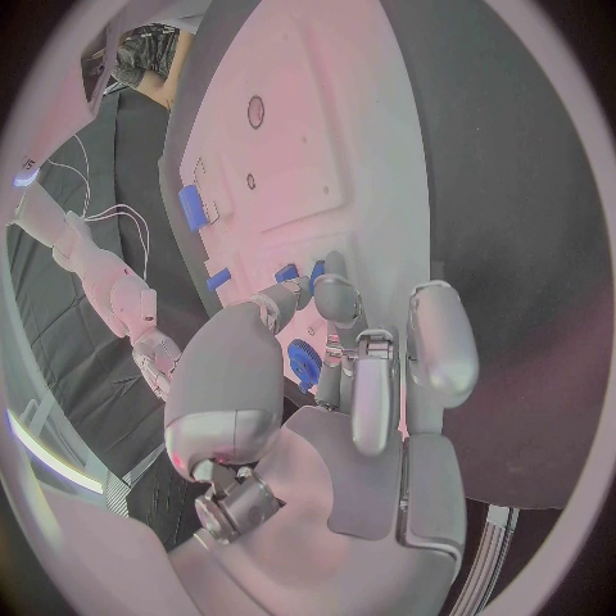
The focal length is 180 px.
Question: Depth-wise, the surface at (195, 303) or the surface at (434, 181): which comes first?
Answer: the surface at (434, 181)

Question: Does the surface at (359, 153) or the surface at (200, 240) sit farther from the camera?
Answer: the surface at (200, 240)

Question: please estimate depth for the surface at (307, 350)
Use mm.
Answer: 217 mm

